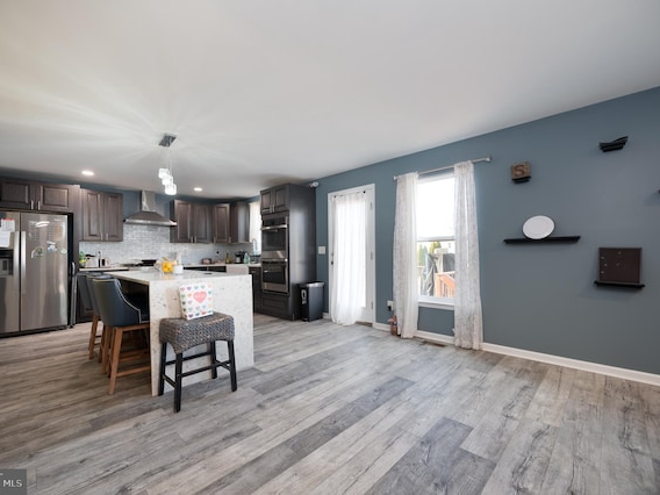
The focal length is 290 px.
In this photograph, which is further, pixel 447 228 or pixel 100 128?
pixel 447 228

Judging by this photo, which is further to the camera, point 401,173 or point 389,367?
point 401,173

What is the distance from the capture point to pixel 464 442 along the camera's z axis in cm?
181

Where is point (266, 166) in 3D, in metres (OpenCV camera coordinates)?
(-0.99, -1.25, 4.50)

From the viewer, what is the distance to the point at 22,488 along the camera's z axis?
1.38 m

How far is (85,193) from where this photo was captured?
195 inches

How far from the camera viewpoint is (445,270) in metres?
3.87

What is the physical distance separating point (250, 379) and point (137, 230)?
15.9ft

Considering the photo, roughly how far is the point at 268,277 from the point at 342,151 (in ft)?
8.61

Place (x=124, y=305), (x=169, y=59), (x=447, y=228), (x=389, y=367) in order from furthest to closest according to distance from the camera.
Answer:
(x=447, y=228), (x=389, y=367), (x=124, y=305), (x=169, y=59)

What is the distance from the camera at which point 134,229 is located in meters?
5.84

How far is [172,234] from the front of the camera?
20.5ft

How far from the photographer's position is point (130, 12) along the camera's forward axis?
5.17ft

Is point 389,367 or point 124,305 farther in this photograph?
point 389,367

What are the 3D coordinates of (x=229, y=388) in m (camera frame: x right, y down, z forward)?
(-0.86, 1.20, 2.46)

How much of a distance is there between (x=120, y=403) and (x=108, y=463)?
28.5 inches

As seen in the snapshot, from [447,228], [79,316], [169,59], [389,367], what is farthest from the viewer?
[79,316]

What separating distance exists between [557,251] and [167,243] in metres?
6.68

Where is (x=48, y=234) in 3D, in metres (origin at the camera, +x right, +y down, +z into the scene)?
(-4.23, -0.20, 4.22)

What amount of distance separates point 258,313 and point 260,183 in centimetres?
249

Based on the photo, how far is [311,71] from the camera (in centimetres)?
219

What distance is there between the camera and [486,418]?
6.76 feet

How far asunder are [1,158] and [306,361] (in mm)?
4812
